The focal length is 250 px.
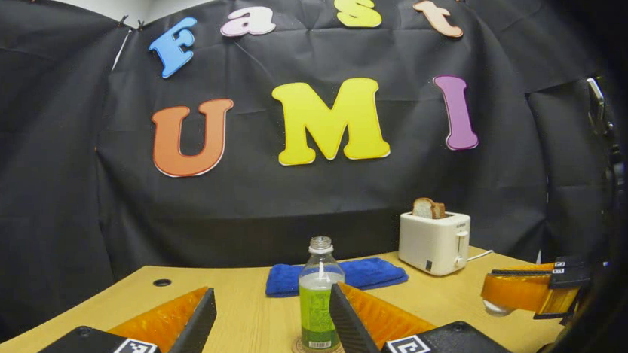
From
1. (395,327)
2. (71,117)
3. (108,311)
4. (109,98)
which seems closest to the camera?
(395,327)

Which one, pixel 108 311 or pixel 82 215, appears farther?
pixel 82 215

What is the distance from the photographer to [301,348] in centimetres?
24.9

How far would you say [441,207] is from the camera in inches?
21.78

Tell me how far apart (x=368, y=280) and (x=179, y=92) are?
840 millimetres

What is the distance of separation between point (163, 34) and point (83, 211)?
870mm

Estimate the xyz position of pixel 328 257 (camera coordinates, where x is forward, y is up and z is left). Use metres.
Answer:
(0.264, -0.105, -0.019)

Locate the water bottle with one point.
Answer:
(320, 295)

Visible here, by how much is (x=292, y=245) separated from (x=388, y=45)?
837 millimetres

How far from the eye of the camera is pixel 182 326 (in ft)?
0.266

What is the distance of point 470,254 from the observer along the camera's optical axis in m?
0.568

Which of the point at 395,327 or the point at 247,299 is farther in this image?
the point at 247,299

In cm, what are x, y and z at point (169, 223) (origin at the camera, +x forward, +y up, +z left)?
(60.9, -15.9, 42.6)

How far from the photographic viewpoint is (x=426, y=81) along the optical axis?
71.6cm

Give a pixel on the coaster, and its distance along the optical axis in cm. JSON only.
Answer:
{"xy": [317, 351], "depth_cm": 23.3}

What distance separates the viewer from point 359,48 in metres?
0.723

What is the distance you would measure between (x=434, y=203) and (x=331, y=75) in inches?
20.23

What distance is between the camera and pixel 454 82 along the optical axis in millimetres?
707

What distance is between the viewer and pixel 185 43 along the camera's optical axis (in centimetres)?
70.9
